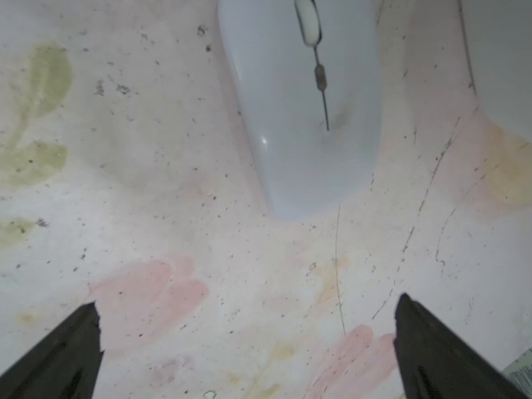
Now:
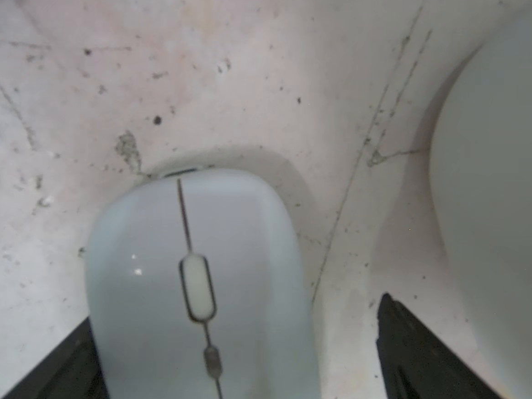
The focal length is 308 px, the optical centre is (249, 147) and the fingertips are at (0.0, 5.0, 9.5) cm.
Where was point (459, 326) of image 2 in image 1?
[464, 90]
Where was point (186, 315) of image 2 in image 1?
[301, 40]
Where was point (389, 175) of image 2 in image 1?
out of view
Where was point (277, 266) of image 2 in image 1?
[360, 6]
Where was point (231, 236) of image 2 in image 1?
out of view
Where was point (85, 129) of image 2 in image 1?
out of view
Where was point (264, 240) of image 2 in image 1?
out of view
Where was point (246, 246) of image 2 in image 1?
out of view
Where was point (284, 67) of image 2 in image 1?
out of view
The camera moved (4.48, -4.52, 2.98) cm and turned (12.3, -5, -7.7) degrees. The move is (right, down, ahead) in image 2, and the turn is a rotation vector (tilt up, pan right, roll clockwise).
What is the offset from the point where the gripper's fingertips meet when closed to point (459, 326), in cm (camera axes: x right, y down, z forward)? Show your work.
Match in image 1: (464, 90)
Lens distortion: small, but non-square pixels can throw off triangulation
Depth ≈ 12.7 cm
Right of the camera ≈ 8.7 cm
Down from the camera ≈ 6.9 cm
From the fingertips = (right, down, depth) - fingertips = (8.7, 6.9, 12.7) - (0.0, 5.0, 9.5) = (8.7, 1.9, 3.2) cm
Between the fingers? no
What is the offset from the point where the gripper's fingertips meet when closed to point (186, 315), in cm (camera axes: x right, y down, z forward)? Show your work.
Match in image 1: (301, 40)
Lens distortion: small, but non-square pixels can throw off triangulation
Depth ≈ 7.4 cm
Right of the camera ≈ -1.5 cm
Down from the camera ≈ 3.8 cm
From the fingertips = (right, down, depth) - fingertips = (-1.5, 3.8, 7.4) - (0.0, 5.0, 9.5) = (-1.5, -1.2, -2.1) cm
Between the fingers? no
